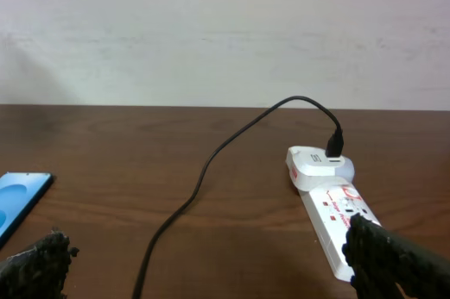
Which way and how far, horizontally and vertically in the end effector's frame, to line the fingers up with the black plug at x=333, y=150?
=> Go 6.4 inches right and 2.6 inches down.
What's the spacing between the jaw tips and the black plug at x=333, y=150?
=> It measures 11.4 inches.
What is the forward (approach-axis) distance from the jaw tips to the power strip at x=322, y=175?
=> That'd be 8.2 inches.
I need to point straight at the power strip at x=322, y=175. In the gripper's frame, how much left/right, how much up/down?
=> You'd move 5.7 inches right and 3.5 inches down.
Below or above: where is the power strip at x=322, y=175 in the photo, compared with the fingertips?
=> The power strip at x=322, y=175 appears above the fingertips in the photo.
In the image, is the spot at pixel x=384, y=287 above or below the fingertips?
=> The spot at pixel x=384, y=287 appears below the fingertips in the image.
